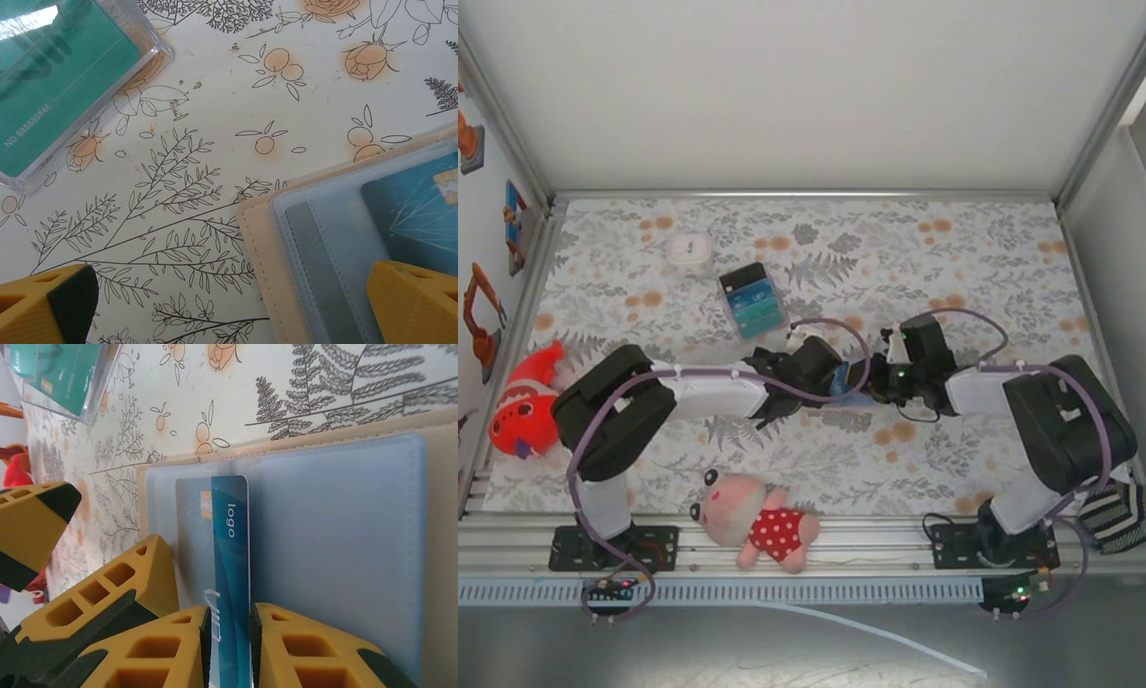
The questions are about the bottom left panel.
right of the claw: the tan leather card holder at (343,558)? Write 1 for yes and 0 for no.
1
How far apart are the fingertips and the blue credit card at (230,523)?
Around 1.2 inches.
